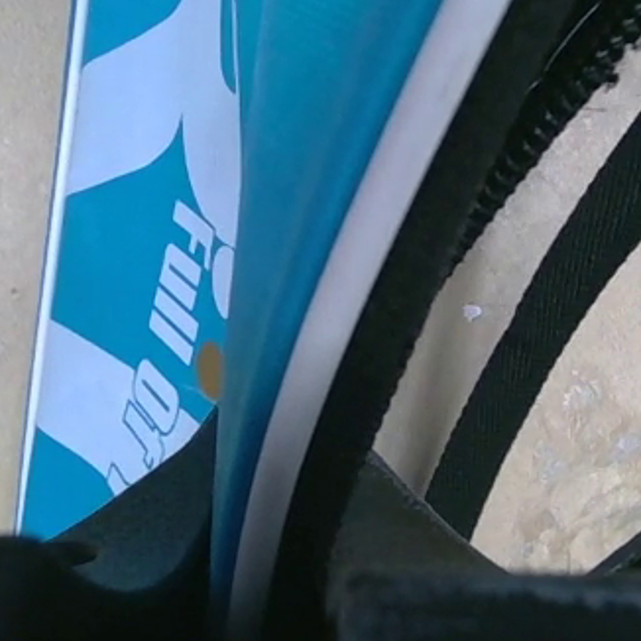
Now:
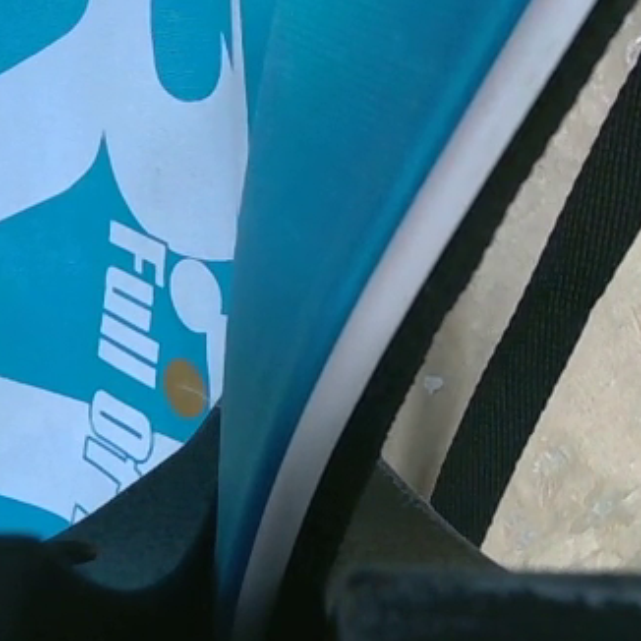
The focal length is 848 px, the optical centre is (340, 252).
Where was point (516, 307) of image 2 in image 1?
[555, 244]
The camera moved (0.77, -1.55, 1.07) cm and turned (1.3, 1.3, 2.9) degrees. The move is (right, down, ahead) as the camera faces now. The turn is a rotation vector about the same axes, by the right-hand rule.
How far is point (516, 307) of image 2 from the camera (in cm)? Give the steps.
Same point in image 1: (555, 244)
Lens distortion: small
Corrected for the turn = (555, 244) rotated by (-1.3, -1.3, -2.9) degrees = (534, 253)
Shift in y = 253 − 307 = -54 px
Pixels from centre = 253 − 252 = 1 px
Depth = (focal length × move down − pixels from centre × move ahead) / shift = (848 × (-1.55) − 1 × 1.07) / (-54) = (-1314.4 − 1.07) / (-54) = -1315.47 / (-54) = 24.4 cm
